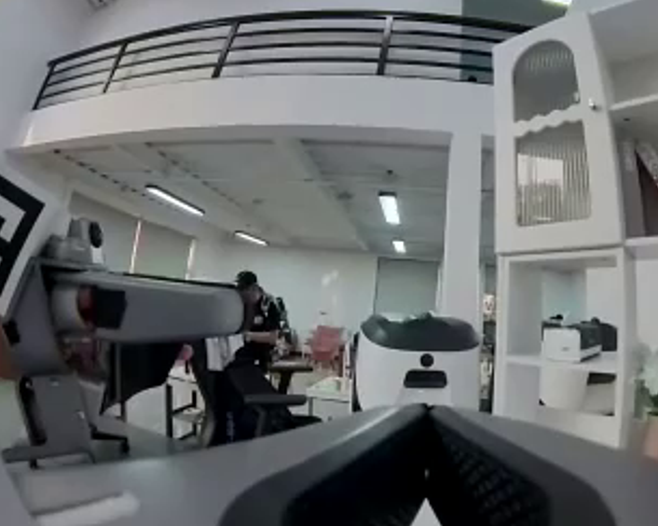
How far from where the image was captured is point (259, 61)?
2.751 meters

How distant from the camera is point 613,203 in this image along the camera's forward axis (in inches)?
18.55

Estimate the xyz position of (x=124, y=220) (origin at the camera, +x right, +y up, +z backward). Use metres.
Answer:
(-3.862, 0.734, -5.984)

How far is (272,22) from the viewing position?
2785 millimetres

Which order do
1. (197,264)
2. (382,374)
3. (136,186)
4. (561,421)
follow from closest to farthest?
(561,421), (382,374), (136,186), (197,264)

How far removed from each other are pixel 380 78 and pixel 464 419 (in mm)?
2565

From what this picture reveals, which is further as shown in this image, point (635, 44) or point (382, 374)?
point (382, 374)

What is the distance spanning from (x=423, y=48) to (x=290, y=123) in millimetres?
1318

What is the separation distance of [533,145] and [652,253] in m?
0.380

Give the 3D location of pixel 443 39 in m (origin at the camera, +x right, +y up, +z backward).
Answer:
(0.884, 1.958, -2.357)

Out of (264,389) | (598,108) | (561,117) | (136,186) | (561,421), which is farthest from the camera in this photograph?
(136,186)

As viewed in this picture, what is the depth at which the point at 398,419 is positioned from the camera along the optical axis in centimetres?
9.5

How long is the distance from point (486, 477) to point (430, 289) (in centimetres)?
572.5

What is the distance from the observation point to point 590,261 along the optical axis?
0.575m

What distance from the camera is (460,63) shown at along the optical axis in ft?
7.564

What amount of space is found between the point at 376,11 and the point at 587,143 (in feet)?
9.177

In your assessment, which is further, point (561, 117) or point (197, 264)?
point (197, 264)

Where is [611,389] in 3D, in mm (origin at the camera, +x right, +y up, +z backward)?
(1153, -571, -993)

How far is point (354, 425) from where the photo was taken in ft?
0.305

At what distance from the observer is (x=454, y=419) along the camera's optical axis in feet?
0.298

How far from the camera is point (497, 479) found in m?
0.064

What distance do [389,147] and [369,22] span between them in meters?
1.169

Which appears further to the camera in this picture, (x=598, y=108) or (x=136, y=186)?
(x=136, y=186)
